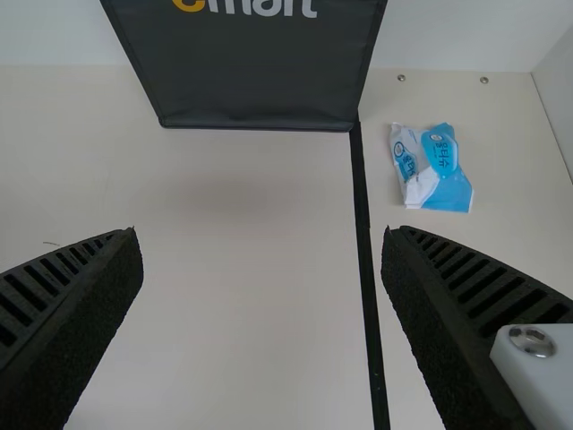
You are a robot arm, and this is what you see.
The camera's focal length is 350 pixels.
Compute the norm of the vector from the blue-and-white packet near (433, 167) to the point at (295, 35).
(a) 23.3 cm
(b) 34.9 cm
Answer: a
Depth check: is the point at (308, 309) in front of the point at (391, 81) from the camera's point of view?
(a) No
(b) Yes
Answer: b
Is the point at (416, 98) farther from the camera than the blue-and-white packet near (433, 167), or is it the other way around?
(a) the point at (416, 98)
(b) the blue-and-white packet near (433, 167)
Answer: a
